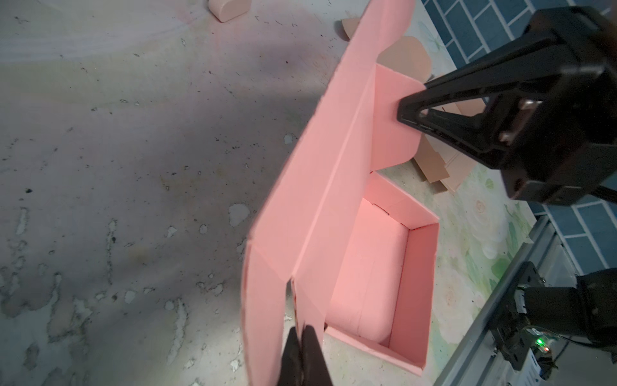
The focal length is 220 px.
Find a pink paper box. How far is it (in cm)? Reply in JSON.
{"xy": [373, 264], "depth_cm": 24.9}
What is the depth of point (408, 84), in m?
0.15
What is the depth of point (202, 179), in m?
0.19
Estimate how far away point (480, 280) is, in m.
0.34
